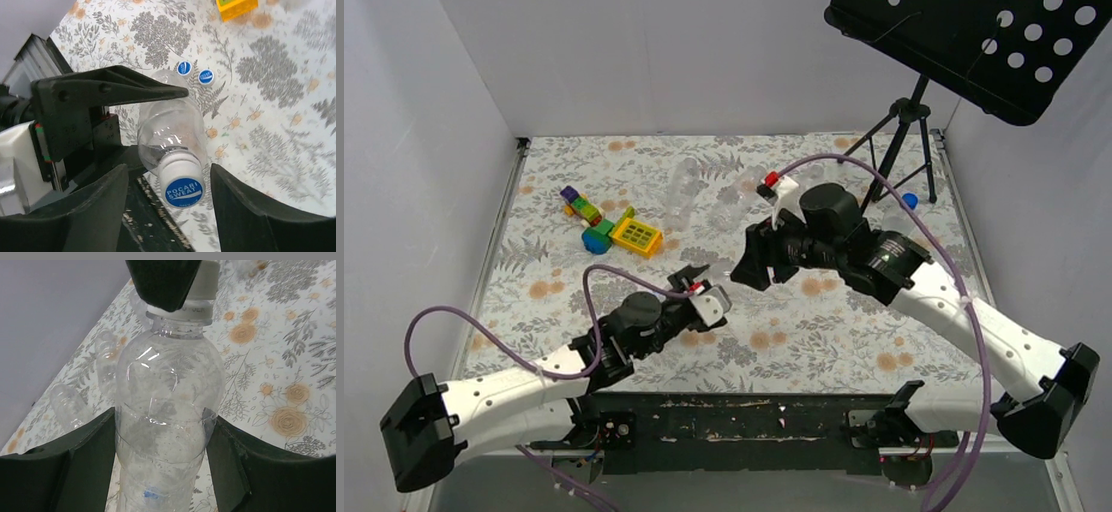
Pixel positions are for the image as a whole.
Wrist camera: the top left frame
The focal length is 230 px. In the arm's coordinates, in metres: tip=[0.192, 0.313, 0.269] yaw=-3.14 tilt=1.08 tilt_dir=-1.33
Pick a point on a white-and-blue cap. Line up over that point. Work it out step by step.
White-and-blue cap: at (184, 186)
Spot straight below the gripper: (169, 168)
Gap right in the picture ~ 0.012 m
Gap up in the picture ~ -0.011 m
Picture right, in the arm's axes = (cos(yaw), sin(yaw)) = (cos(-3.14), sin(-3.14)) = (-1.000, -0.002)
Picture up, in the arm's axes = (-sin(yaw), cos(yaw)) = (0.002, -1.000)
Move = gap right * picture right + gap up * picture up = 0.012 * (-1.000, -0.002) + (-0.011) * (0.002, -1.000) = (-0.012, 0.011) m
New position = tip + move = (0.192, 0.313) + (-0.012, 0.011) = (0.180, 0.324) m
Length of the move = sqrt((-0.012)**2 + 0.011**2) = 0.016 m
Lined up to begin with (within 0.02 m)? 0.016 < 0.02, so yes
